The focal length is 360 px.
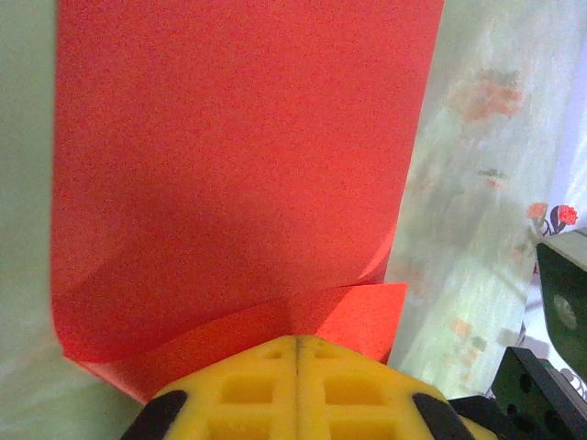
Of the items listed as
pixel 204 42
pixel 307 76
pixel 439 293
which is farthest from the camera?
pixel 439 293

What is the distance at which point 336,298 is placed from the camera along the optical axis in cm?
10.5

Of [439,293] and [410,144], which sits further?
[439,293]

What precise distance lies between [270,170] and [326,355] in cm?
4.3

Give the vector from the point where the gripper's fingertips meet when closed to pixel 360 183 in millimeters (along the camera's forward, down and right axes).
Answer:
(14, -41, 19)

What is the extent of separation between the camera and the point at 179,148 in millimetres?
62

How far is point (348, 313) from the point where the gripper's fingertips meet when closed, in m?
0.02

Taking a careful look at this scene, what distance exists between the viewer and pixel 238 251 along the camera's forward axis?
0.08 m

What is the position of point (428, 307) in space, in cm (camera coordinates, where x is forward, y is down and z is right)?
(18.3, 4.5, 6.9)

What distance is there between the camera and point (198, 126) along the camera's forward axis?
2.54 inches

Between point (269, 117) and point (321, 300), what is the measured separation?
0.05m

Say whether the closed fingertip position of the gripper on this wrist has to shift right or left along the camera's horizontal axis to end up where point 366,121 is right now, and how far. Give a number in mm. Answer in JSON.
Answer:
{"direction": "right", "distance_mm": 20}

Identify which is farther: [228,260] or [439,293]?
[439,293]

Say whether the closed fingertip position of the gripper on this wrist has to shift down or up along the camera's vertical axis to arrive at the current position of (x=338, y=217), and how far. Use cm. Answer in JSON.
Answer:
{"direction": "up", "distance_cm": 3.0}

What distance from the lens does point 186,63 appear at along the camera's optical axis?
61 mm

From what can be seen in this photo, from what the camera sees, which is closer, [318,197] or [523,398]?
[318,197]

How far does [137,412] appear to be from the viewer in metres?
0.07

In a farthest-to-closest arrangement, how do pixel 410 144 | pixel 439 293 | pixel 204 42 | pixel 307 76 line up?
pixel 439 293 > pixel 410 144 > pixel 307 76 > pixel 204 42

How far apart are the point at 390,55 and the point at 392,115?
0.02 m

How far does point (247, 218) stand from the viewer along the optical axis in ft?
0.26

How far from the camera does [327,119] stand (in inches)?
3.62

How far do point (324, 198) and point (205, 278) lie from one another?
39 millimetres

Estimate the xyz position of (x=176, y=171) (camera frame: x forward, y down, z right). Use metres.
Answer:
(0.063, -0.008, -0.021)

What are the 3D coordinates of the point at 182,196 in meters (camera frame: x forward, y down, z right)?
(0.065, -0.004, -0.020)

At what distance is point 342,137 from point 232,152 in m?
0.04

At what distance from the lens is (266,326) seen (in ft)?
0.29

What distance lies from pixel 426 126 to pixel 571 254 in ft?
0.22
